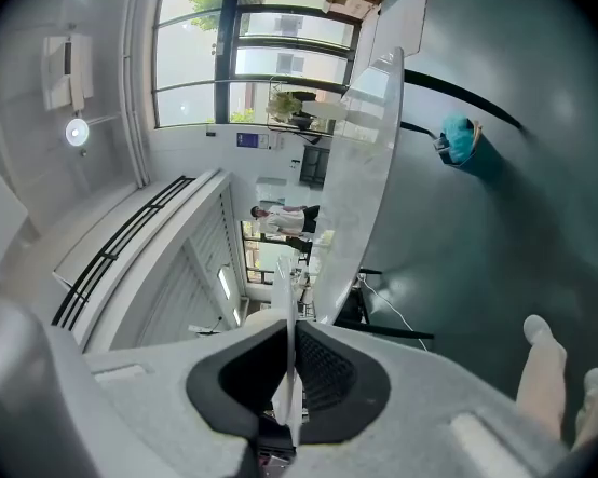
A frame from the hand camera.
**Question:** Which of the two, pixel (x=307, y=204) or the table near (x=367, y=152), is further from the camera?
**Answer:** Pixel (x=307, y=204)

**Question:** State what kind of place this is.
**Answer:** An indoor room, like an office or workshop

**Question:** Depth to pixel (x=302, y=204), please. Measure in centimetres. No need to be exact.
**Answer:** ~362 centimetres

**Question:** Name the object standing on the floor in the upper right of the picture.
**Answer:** A bin with a blue liner

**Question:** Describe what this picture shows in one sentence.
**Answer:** A sideways fisheye view from a gripper shows a bright room with a long white table, large windows, a bin on a dark greenish floor and a person standing in the background.

